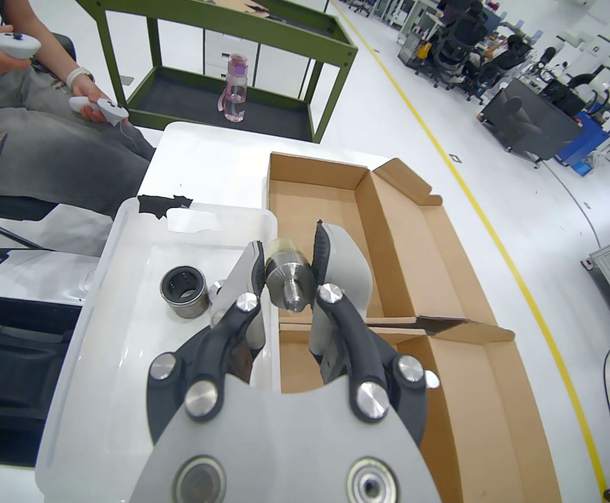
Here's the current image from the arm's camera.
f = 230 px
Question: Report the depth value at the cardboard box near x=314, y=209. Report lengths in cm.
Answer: About 47.4 cm from the camera.

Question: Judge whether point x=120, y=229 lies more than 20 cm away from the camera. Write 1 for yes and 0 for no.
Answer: 1

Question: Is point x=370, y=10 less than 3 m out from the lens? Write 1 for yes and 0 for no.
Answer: 0

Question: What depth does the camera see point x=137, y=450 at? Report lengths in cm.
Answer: About 23.8 cm.

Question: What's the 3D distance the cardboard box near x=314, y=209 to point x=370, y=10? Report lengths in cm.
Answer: About 705.3 cm, straight-line.

